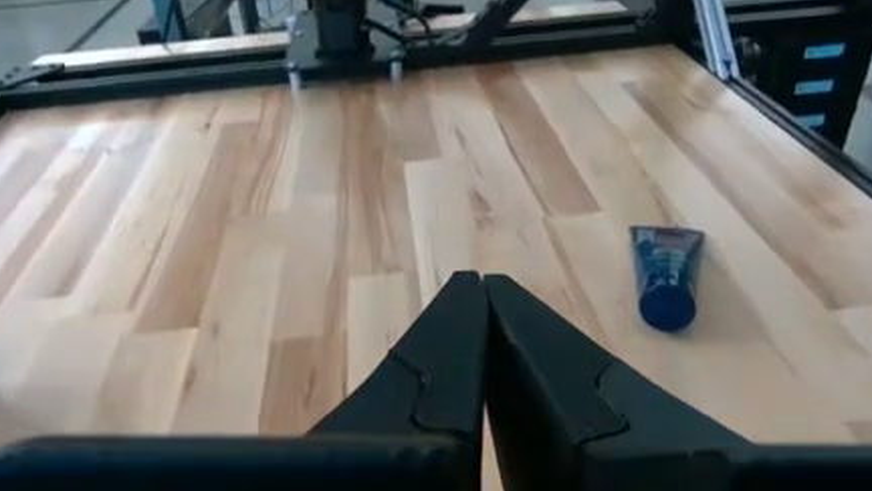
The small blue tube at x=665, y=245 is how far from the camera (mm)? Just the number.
391
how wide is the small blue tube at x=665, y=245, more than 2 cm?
Yes.
